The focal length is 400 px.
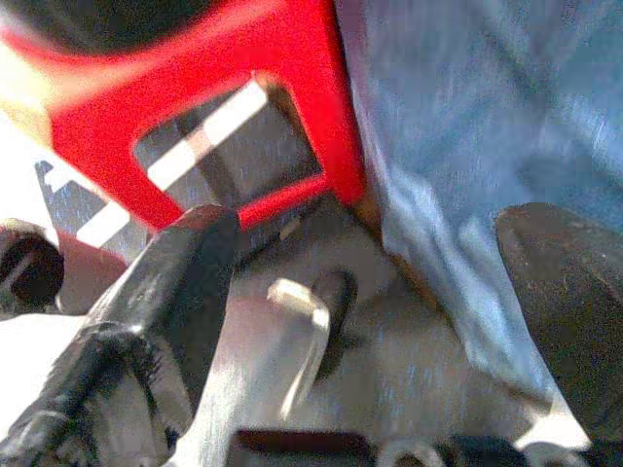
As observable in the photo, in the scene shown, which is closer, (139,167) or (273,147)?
(139,167)

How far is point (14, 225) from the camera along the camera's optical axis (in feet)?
1.264

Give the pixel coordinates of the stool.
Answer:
[242,79]

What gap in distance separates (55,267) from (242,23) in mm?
318

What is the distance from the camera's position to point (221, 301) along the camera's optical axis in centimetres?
8.4

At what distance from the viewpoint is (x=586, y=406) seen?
73mm

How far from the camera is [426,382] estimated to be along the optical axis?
0.598 metres

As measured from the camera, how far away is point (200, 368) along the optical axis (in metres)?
0.072

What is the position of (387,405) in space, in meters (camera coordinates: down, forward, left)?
(0.274, 0.599, -0.121)

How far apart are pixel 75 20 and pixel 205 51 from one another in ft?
0.292

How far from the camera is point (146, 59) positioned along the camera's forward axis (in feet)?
0.973

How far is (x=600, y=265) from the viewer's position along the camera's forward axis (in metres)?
0.067

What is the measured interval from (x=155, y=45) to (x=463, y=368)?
0.569 m

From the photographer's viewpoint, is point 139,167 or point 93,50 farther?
point 139,167

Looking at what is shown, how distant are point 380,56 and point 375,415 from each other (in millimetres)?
528

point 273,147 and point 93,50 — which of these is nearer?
point 93,50

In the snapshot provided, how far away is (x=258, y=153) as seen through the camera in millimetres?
716

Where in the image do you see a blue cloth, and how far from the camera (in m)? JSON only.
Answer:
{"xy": [467, 145], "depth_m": 0.239}

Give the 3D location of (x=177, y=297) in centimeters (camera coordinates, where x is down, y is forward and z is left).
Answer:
(1.1, 6.2, 2.1)
